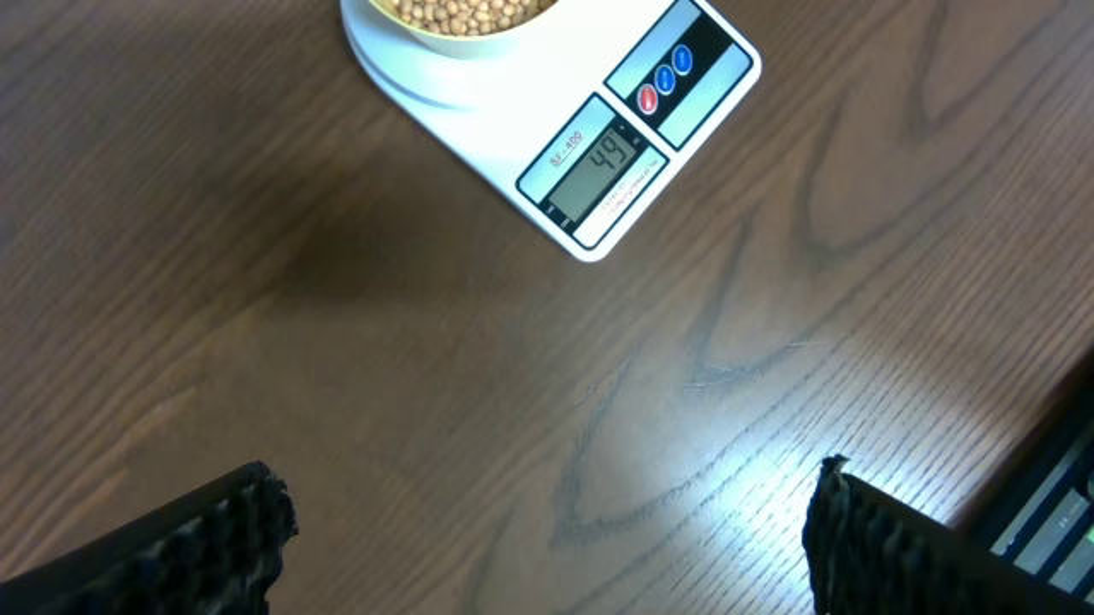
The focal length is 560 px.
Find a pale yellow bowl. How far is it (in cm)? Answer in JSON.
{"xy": [491, 45], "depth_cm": 25.2}
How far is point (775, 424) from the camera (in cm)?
31.0
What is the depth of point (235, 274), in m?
0.32
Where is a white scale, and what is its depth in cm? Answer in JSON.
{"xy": [578, 118], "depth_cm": 29.7}
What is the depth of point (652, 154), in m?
0.30
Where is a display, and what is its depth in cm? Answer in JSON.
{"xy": [609, 154], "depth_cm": 29.9}
